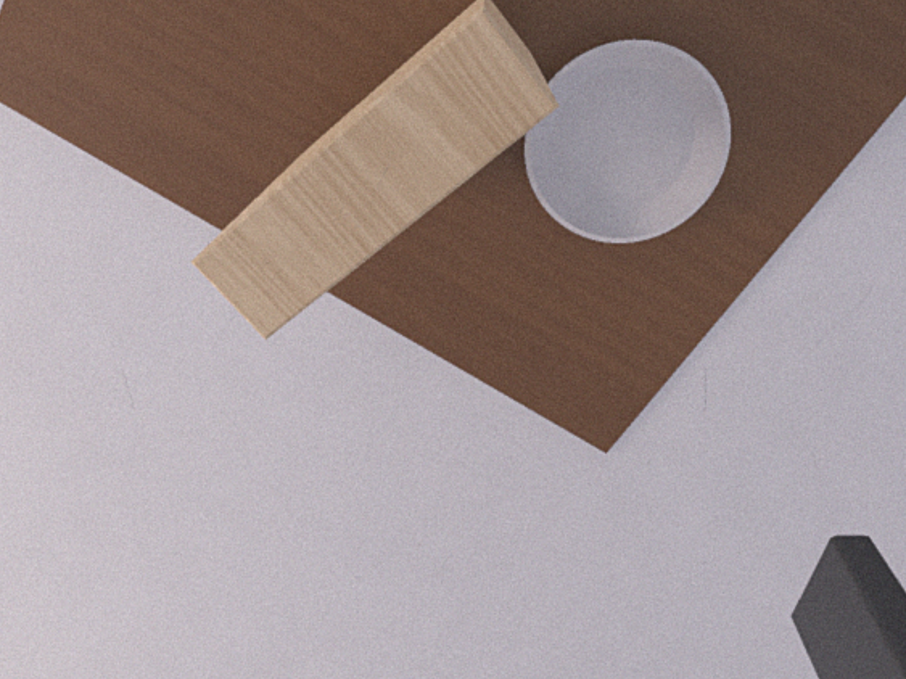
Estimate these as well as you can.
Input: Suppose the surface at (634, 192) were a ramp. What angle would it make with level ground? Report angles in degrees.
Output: 0°.
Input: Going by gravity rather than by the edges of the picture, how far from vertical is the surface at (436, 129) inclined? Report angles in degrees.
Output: 90°.
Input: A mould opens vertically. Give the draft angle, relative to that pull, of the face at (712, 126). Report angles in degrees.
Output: 37°.
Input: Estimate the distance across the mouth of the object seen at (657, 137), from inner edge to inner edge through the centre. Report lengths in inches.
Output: 2.3 inches.
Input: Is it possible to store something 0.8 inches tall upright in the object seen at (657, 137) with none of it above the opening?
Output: No.
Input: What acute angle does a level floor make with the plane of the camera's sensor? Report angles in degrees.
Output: 24°.
